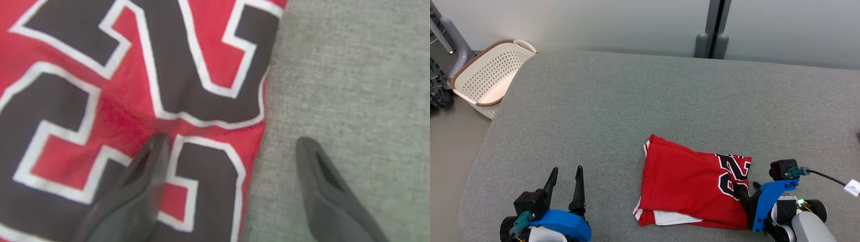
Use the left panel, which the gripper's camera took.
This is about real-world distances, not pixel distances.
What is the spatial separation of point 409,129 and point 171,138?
73 mm

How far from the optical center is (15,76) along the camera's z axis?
90 millimetres

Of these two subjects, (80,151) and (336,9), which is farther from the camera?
(336,9)

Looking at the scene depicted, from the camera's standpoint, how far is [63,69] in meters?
0.09

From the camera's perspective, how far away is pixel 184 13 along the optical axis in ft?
0.32

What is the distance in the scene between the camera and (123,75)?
9.5 centimetres

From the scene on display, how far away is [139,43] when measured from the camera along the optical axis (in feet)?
0.32

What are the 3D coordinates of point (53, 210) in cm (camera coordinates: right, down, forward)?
(-4.0, 2.2, 8.2)

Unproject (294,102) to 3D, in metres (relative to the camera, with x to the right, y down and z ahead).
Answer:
(0.026, -0.006, 0.106)

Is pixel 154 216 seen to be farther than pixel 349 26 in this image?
No

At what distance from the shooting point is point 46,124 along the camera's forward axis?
0.280 feet

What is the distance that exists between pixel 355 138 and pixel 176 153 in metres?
0.06

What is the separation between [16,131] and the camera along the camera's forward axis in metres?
0.08

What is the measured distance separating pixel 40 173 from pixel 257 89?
0.06m

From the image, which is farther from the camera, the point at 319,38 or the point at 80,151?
the point at 319,38

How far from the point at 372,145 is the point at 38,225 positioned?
9.4 cm

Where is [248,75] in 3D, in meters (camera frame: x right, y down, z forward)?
(0.010, -0.014, 0.098)

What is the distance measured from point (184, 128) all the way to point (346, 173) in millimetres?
52

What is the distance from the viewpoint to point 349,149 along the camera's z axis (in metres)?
0.10

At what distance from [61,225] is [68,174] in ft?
0.04

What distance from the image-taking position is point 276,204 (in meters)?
0.10
